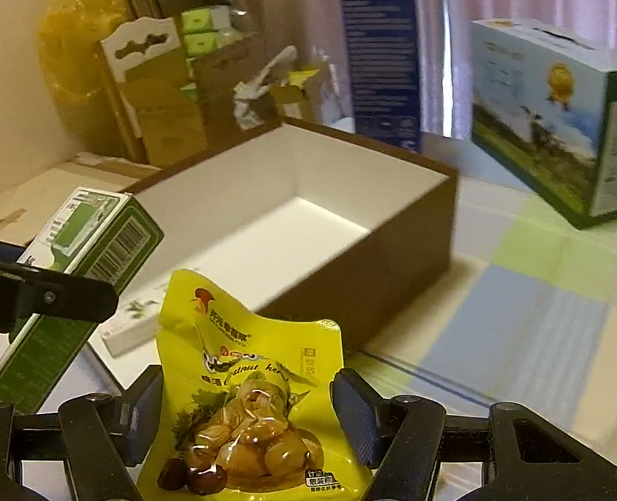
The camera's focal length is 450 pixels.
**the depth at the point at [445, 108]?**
Around 1.59 m.

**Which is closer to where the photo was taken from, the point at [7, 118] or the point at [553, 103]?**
The point at [553, 103].

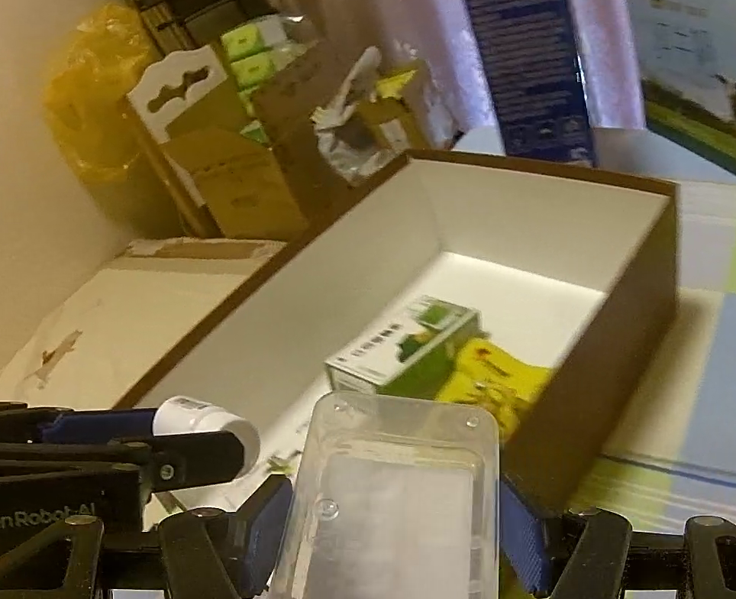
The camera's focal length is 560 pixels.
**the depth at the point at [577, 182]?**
Around 0.38 m.

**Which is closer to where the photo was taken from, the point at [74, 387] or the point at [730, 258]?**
The point at [730, 258].

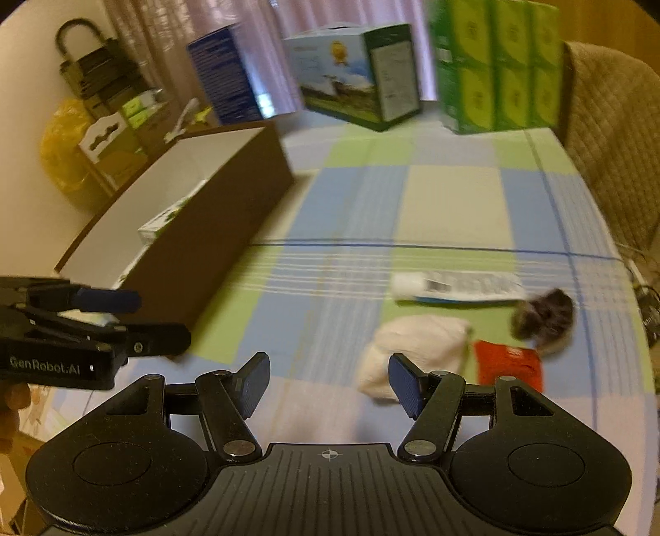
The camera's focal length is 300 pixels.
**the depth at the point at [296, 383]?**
Around 0.27 m.

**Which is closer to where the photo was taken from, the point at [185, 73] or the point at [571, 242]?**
The point at [571, 242].

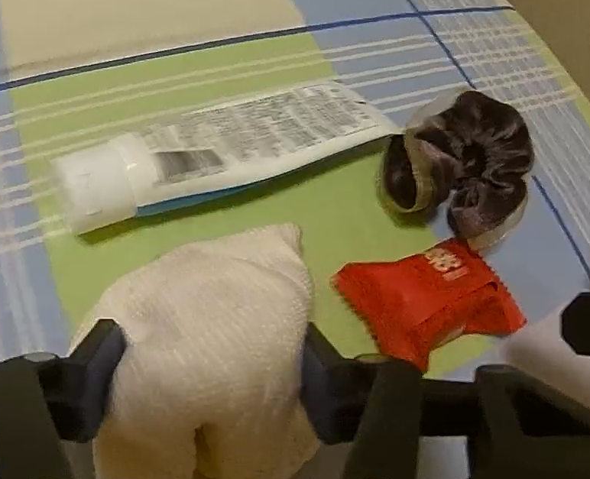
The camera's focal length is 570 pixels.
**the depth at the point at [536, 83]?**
Around 0.29 m.

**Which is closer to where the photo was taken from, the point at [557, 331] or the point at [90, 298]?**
The point at [90, 298].

